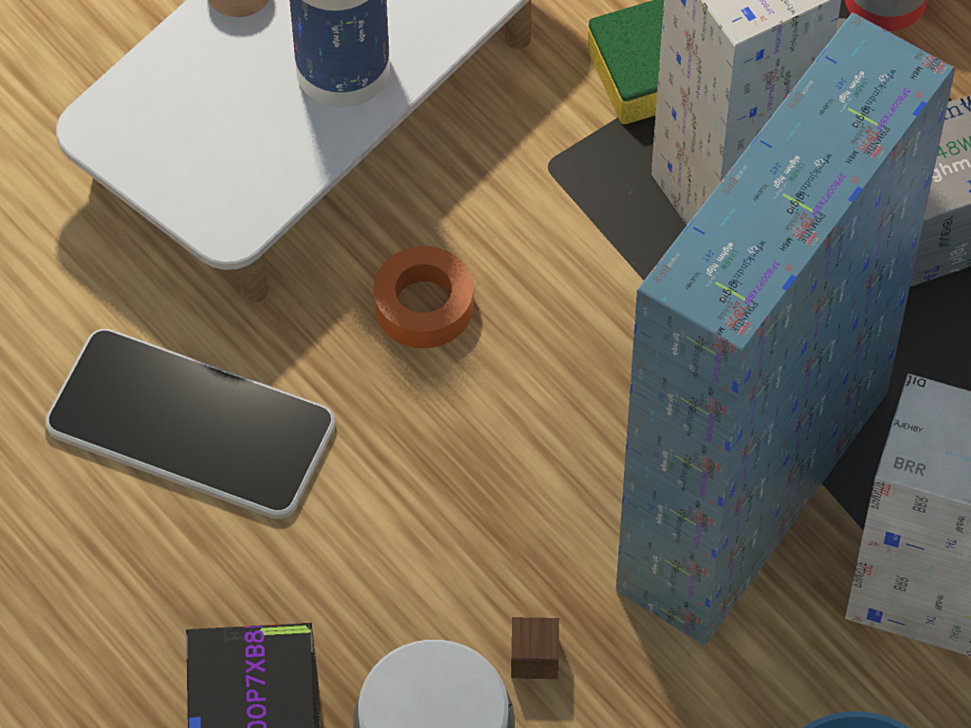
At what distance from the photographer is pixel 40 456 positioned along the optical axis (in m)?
1.84

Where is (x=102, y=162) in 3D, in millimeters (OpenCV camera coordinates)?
(-214, -112, 1859)

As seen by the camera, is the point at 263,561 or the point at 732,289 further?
the point at 263,561

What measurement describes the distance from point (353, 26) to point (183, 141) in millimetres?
127

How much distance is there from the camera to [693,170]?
1.86 metres

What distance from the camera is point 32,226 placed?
6.290 feet

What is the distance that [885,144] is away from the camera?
1.56m

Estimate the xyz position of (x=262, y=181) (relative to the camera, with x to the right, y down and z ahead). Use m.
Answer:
(-0.124, -0.102, 1.852)

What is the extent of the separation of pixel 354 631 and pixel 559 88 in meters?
0.37

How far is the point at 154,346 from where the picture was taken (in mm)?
1868

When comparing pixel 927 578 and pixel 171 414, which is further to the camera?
pixel 171 414

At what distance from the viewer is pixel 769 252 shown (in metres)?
1.53

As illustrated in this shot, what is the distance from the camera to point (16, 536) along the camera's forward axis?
181.9 cm

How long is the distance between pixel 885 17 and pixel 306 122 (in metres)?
0.36

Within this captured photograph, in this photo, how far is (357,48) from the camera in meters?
1.83

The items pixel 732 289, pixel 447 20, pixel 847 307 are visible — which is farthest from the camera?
pixel 447 20

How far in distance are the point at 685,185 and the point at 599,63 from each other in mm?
111

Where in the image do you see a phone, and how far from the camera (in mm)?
(191, 423), 1844 mm
